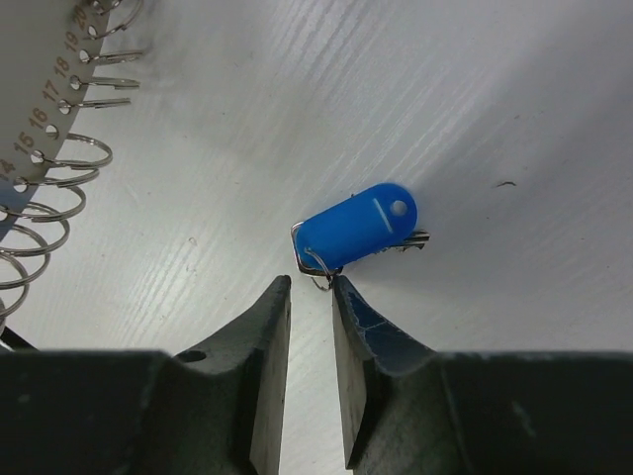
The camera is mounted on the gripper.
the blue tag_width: 0.021 m
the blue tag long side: 0.045 m
